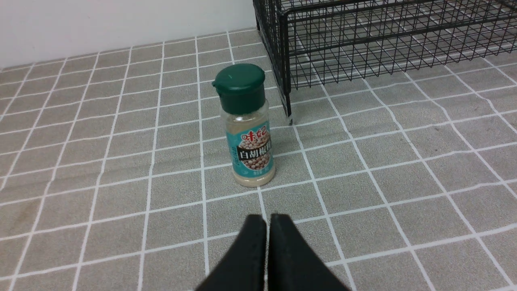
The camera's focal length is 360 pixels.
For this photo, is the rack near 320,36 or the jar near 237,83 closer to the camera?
The jar, it seems.

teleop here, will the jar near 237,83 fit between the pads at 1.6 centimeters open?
no

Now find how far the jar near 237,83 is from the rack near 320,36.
My estimate is 29.3 centimeters.

